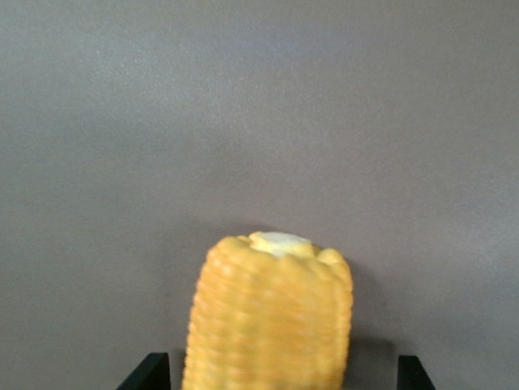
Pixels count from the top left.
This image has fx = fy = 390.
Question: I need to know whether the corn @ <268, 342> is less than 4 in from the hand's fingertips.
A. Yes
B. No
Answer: A

